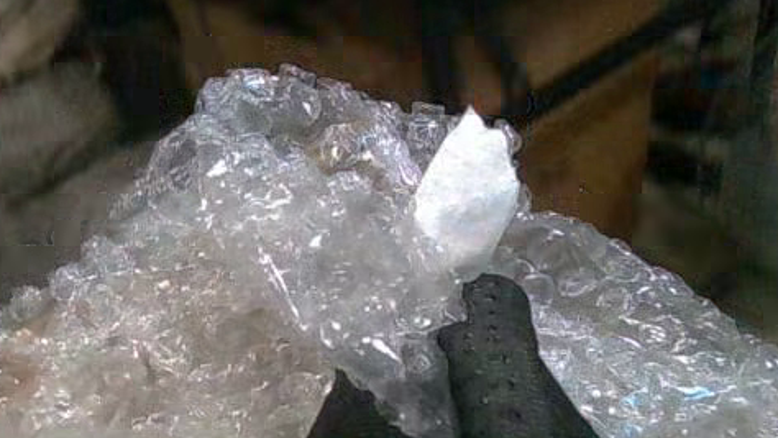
Tell me the width of the small white scrap in the real world.
1.2 centimeters
